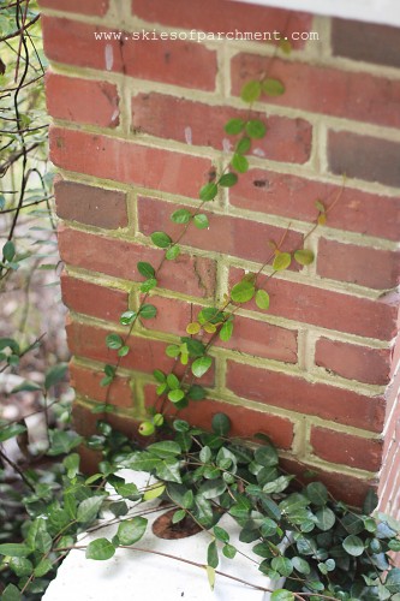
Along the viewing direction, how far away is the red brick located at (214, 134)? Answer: Around 1.41 metres.
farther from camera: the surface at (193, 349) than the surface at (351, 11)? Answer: Yes.
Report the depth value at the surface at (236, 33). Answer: Around 1.34 metres.
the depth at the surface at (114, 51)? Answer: Around 1.41 metres.
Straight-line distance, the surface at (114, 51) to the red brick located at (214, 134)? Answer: Around 0.14 metres.
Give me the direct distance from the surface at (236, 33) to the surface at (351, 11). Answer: Around 0.13 metres.
